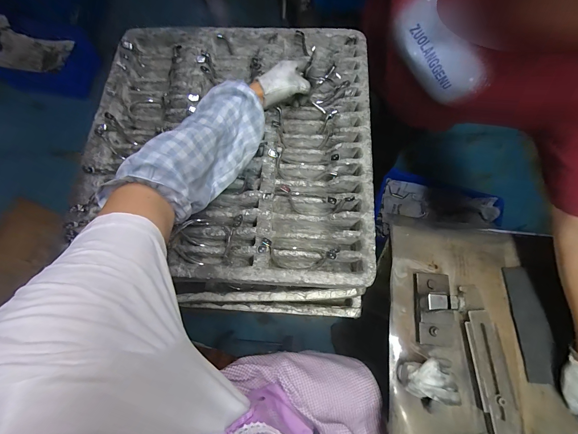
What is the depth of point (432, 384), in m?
0.452
